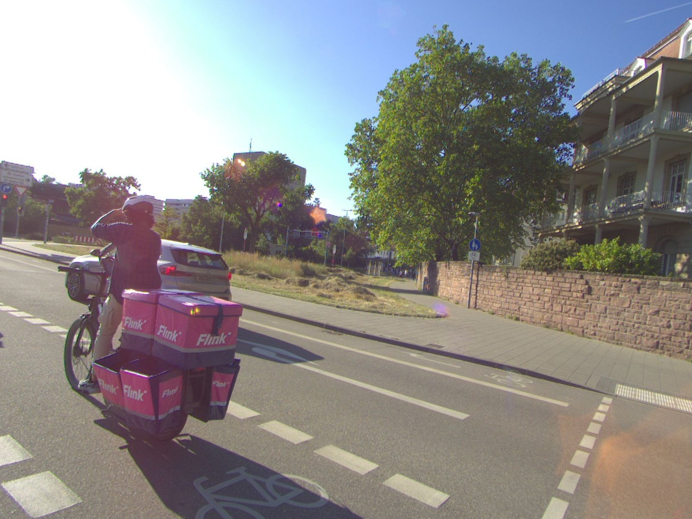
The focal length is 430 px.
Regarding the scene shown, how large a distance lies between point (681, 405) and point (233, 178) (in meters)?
39.1

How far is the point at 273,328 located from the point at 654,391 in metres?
7.95

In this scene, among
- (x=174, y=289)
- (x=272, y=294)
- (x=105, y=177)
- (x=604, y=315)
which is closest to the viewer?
(x=174, y=289)

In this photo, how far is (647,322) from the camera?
12905 mm

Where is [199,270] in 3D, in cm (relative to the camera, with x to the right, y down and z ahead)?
(-289, 22, 852)

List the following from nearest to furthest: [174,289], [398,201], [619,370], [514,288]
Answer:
[174,289] < [619,370] < [514,288] < [398,201]

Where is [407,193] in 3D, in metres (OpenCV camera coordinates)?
(4.11, -4.24, 28.46)

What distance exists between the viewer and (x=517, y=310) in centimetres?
1786

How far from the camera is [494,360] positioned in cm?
875

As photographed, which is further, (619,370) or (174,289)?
(619,370)

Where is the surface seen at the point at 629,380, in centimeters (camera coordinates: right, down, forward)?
(585, 241, 856)

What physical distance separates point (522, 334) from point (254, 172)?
34.4 m

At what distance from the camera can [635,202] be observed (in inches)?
964

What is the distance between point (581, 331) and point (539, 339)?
3.18m

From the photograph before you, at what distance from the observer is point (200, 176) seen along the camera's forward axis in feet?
137

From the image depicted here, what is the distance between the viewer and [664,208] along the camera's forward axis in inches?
912

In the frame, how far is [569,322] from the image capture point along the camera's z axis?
602 inches

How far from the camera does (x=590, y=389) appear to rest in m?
7.56

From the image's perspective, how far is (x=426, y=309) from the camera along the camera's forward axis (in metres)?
17.7

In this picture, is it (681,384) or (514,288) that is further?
(514,288)

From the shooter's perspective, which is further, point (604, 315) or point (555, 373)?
point (604, 315)

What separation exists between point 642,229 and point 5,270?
2927 cm

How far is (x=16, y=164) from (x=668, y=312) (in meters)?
36.1
